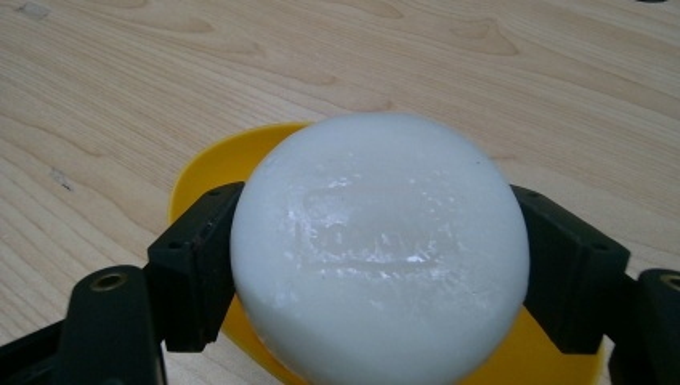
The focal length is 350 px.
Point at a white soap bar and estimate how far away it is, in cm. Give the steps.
Pixel: (380, 247)
Edge pixels: (231, 249), (526, 249)
Size in the image = 526 - 231 = 295 px
Actual size ≈ 6.3 cm
Depth = focal length · actual size / size in the image = 350 · 6.3 / 295 = 7.5 cm
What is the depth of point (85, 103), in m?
0.19
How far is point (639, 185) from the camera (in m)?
0.16
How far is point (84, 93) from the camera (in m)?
0.19
